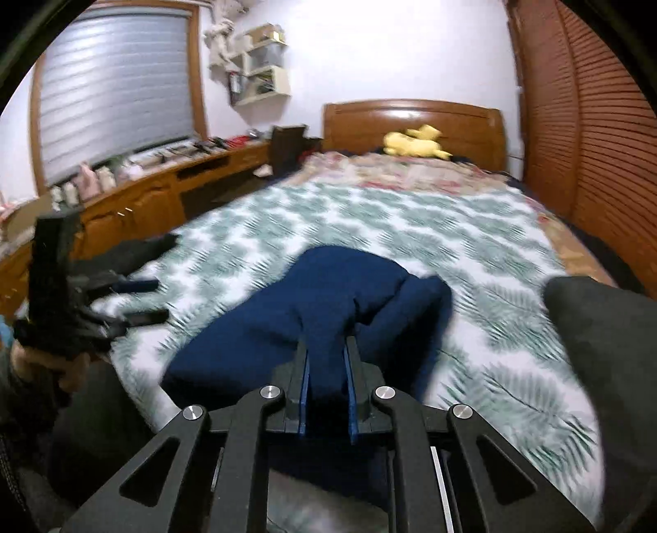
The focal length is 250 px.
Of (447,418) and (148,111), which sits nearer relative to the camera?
(447,418)

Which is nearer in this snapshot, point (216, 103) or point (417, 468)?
point (417, 468)

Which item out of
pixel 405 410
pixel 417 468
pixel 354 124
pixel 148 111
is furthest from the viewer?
pixel 354 124

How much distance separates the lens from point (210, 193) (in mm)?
1584

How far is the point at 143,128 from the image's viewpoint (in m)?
1.238

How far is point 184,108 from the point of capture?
4.948 ft

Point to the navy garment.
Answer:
(287,311)

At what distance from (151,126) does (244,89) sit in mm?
907

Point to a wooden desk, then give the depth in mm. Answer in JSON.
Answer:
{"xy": [135, 196], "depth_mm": 1061}

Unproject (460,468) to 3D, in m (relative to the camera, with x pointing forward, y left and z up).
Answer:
(0.047, -0.038, -0.054)

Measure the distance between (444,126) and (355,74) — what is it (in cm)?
81.3

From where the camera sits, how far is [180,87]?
1.384m

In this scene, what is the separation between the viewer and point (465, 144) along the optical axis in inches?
58.74

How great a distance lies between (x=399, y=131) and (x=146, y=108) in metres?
1.885

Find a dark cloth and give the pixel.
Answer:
(135, 254)

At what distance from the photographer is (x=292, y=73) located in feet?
5.562

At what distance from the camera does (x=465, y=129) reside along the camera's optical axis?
4.759ft

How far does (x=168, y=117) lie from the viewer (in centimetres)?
140.9

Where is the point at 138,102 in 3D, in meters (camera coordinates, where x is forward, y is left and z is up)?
(1.103, 1.279, 1.194)

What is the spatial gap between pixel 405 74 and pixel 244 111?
147.4 cm
